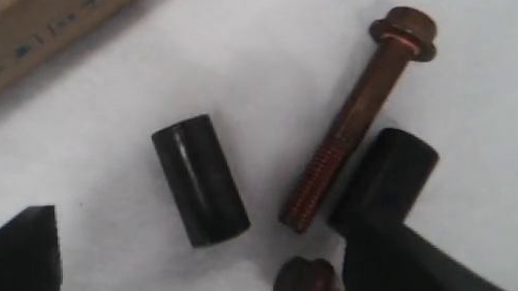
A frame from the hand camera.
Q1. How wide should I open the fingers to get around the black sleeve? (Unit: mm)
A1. 16 mm

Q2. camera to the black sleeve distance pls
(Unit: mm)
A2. 127 mm

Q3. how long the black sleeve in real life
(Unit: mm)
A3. 31 mm

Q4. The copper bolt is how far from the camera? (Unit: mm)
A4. 139 mm

